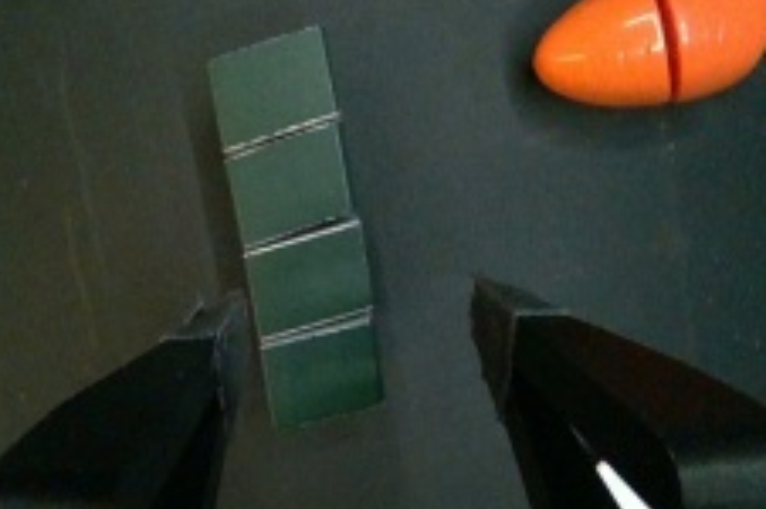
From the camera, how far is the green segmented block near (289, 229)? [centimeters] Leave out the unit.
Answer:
16.5
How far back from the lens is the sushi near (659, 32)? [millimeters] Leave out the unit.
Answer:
176
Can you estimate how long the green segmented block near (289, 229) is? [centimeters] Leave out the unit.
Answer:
3.4
